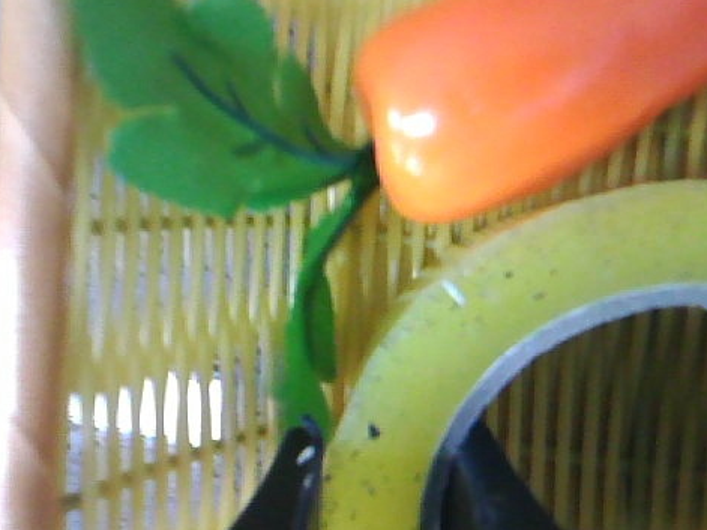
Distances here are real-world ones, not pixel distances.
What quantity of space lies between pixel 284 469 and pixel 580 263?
48 millimetres

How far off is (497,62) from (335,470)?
7.9 centimetres

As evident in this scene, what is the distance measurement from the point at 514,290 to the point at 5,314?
85 mm

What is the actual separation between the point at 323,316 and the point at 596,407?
0.066m

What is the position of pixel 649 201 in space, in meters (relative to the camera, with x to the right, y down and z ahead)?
(0.038, -0.008, 0.094)

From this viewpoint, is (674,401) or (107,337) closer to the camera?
(107,337)

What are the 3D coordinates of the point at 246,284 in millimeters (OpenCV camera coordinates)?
(-23, 4, 160)

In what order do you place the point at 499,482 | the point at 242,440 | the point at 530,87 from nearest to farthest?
the point at 499,482, the point at 530,87, the point at 242,440

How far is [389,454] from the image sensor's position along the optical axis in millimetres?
96

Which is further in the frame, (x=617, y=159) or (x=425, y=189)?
(x=617, y=159)

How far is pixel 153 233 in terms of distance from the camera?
14.0 cm

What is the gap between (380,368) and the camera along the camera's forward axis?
0.096 meters

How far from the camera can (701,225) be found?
0.095 meters

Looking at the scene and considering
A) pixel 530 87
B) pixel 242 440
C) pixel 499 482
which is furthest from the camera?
pixel 242 440

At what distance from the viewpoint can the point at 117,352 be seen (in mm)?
137

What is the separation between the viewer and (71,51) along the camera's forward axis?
123mm

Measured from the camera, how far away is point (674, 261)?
0.095 m

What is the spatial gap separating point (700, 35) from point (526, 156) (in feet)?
0.122

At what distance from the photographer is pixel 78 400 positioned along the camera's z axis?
131 millimetres

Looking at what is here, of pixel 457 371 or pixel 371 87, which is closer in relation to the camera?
pixel 457 371

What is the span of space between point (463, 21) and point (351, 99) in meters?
0.037

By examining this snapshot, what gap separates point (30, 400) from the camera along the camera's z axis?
12.5 cm

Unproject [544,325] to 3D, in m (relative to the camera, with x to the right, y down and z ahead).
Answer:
(0.025, 0.008, 0.096)
